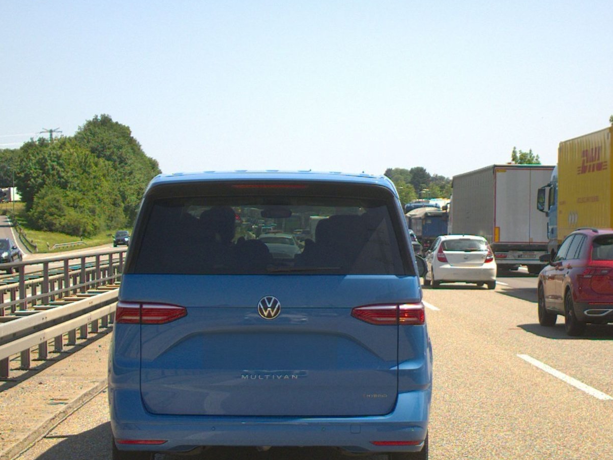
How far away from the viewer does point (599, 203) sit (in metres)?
42.8

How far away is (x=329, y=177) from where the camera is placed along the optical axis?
1004 centimetres

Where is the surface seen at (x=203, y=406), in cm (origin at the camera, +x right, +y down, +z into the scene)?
(-57, 97, 957)

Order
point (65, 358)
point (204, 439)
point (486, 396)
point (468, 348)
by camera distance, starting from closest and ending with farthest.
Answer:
point (204, 439), point (486, 396), point (65, 358), point (468, 348)

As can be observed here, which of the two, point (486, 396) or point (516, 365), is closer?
point (486, 396)

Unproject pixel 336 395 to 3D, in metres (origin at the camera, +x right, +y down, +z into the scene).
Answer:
(0.17, 0.91, 9.57)

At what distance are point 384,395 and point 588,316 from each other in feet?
54.3

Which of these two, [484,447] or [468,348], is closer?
[484,447]

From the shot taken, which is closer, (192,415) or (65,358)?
(192,415)

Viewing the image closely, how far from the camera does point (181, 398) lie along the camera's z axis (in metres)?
9.61

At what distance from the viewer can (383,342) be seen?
9.62m

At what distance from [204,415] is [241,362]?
1.17 feet

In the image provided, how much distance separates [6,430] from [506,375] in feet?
25.3

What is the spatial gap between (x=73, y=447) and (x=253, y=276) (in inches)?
128

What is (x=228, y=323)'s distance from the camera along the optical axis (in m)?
9.55

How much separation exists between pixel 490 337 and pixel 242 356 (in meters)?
16.6

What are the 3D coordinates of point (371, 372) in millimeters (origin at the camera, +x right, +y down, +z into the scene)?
(363, 783, 9601)

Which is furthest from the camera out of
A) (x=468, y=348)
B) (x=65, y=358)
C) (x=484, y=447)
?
(x=468, y=348)

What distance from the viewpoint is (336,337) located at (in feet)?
31.6

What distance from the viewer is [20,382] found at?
1675 cm

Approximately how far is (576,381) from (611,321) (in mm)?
7304

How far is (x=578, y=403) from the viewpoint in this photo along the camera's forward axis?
51.9 ft

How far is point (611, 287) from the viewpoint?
82.8 feet
